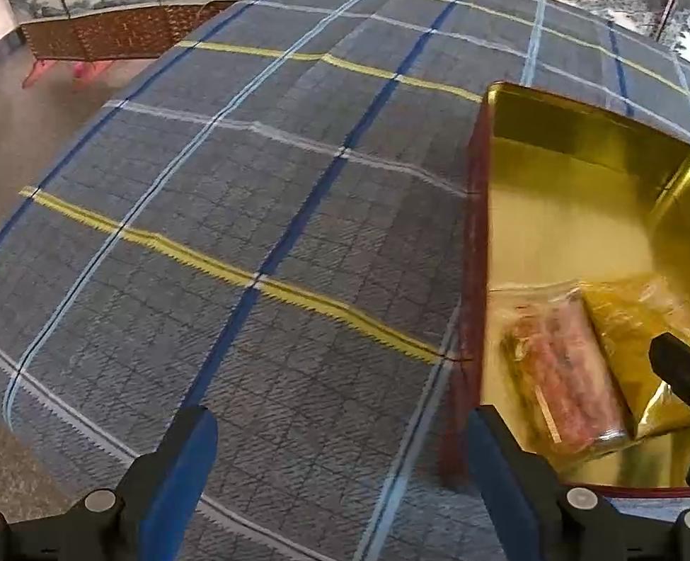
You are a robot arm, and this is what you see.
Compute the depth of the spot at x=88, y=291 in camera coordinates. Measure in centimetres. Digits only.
22.2
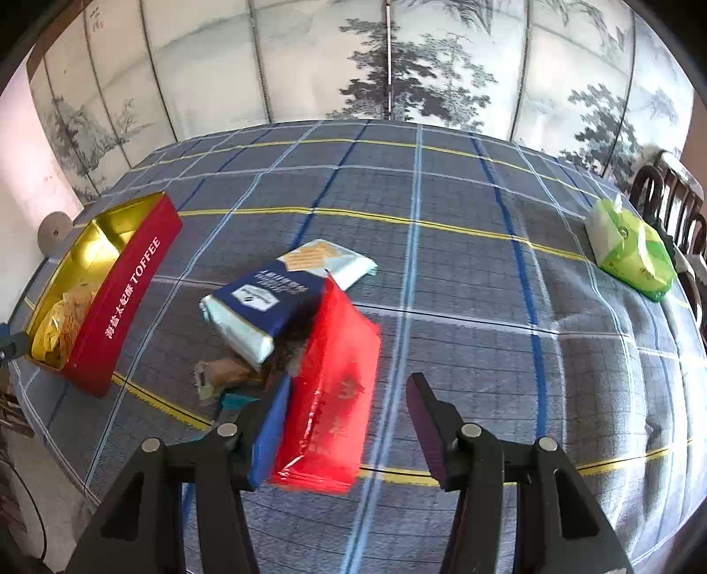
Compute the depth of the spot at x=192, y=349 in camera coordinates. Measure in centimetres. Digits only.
18.0
